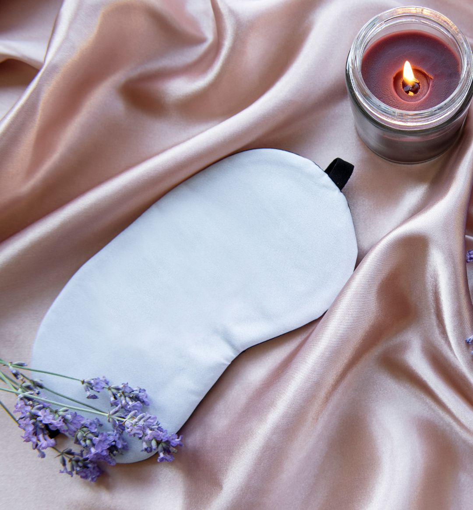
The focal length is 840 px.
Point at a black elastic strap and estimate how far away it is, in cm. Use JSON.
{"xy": [339, 171], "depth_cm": 46.3}
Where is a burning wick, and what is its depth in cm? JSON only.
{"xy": [410, 80], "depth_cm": 42.8}
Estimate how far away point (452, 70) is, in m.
0.431
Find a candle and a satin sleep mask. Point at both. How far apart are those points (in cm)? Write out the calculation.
Candle: pixel (420, 65), depth ≈ 43.4 cm
Satin sleep mask: pixel (202, 281), depth ≈ 46.0 cm
Difference across the image ≈ 16.0 cm
Depth difference = 46.0 - 43.4 = 2.6 cm
Total distance = sqrt(difference across the image^2 + depth difference^2) = sqrt(16.0^2 + 2.6^2) = 16.2 cm
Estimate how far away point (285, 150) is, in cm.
48.1
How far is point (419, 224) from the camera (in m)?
0.448
